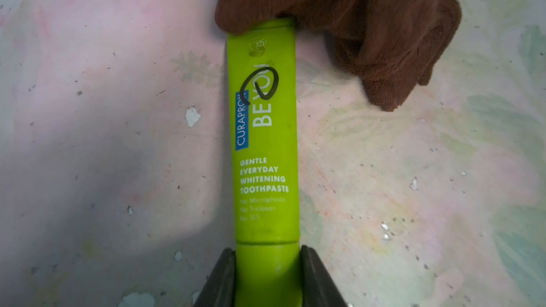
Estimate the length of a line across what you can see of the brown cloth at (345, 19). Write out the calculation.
True size: about 13.5 cm
Endpoints: (215, 19), (460, 19)
Size in the image = 460 - 215 = 245 px
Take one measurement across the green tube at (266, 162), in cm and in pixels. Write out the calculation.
True size: about 3.0 cm
Endpoints: (232, 164), (297, 162)
Size in the image = sqrt((297 - 232)^2 + (164 - 162)^2) = 65 px
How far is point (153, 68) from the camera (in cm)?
13.9
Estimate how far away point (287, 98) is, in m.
0.10
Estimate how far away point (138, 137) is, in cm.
12.8
